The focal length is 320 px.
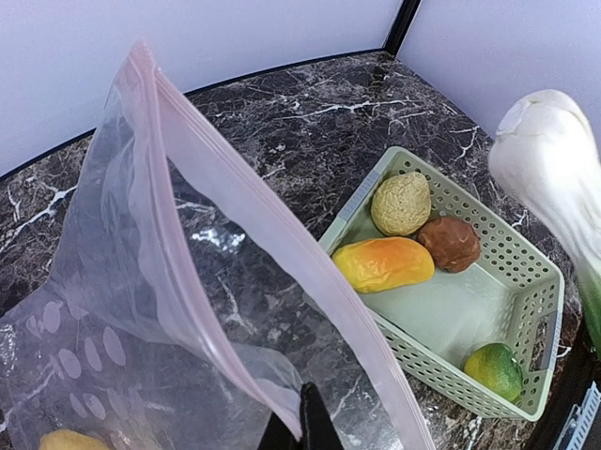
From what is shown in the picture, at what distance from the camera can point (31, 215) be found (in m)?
0.31

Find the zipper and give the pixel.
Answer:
[254,235]

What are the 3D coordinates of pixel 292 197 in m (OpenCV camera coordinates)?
(0.000, -0.036, 0.400)

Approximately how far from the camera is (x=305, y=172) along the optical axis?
0.42 metres

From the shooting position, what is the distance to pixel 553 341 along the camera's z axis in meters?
0.26

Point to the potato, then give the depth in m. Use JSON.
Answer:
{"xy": [450, 242], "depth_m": 0.342}

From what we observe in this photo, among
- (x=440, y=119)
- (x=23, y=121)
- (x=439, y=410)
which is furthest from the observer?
(x=440, y=119)

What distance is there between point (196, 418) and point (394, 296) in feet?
0.81

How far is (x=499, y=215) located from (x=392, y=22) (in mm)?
538

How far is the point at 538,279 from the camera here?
1.123 feet

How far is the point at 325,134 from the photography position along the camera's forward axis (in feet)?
1.55

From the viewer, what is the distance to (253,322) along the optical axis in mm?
324

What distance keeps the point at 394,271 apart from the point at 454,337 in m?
0.12

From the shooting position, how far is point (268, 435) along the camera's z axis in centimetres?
6.4

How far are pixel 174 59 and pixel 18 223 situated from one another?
1.067 feet

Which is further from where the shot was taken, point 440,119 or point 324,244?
point 440,119

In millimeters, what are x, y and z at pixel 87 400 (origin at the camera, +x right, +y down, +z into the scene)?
(-204, 174, 243)

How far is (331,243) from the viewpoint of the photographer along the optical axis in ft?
0.91

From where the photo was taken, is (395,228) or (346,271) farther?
(395,228)
